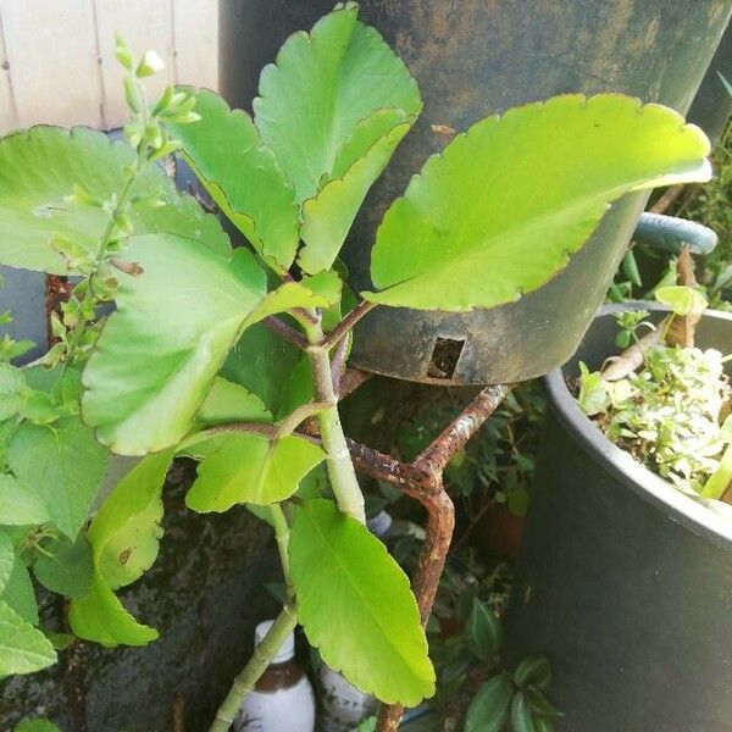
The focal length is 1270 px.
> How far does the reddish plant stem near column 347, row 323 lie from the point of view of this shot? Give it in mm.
~611 mm.
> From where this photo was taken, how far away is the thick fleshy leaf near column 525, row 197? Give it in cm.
~55.6 cm.
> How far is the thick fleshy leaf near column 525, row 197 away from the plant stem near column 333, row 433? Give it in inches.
~6.3 in.
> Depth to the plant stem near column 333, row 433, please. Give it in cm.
~63.8 cm.
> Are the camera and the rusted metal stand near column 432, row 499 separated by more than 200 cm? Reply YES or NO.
NO.
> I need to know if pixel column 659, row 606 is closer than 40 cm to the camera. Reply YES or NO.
NO.
